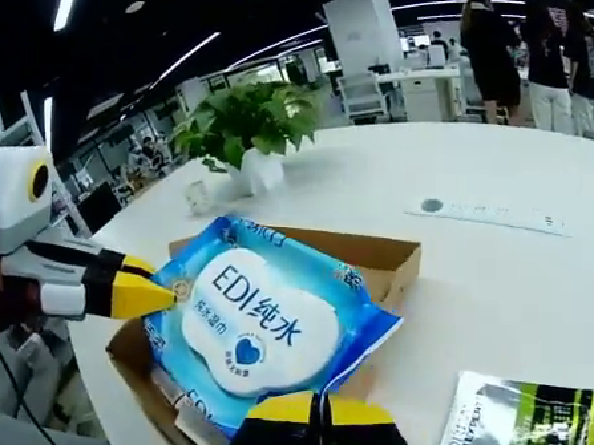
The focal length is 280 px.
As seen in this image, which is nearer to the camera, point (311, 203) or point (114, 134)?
point (311, 203)

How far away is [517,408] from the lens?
14.6 cm

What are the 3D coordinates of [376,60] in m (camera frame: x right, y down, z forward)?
(1.445, -3.201, 4.642)

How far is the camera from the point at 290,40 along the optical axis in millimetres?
5317

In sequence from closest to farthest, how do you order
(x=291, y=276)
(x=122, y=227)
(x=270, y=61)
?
(x=291, y=276) < (x=122, y=227) < (x=270, y=61)

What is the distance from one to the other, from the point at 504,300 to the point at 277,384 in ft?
0.923

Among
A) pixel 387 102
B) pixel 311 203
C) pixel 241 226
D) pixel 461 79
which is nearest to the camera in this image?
pixel 241 226

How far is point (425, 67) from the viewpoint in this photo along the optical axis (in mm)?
4430

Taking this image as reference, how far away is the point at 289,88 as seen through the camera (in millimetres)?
650

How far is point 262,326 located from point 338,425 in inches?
3.02

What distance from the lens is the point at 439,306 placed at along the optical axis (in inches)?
11.13

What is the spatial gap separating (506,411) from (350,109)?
334.4 centimetres

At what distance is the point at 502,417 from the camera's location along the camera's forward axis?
14.7 cm

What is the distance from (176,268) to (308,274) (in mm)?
101

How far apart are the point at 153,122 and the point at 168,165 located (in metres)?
1.477

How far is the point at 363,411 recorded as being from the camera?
0.079 m

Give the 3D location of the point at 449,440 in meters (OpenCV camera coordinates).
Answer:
(0.126, 0.179, 0.155)

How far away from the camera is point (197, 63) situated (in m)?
5.329

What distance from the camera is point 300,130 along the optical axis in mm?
655

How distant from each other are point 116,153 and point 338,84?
16.062ft

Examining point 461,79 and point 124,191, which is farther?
point 124,191

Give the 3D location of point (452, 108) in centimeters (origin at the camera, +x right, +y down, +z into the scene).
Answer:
(185.2, -147.8, 287.7)

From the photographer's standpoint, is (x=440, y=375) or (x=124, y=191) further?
(x=124, y=191)
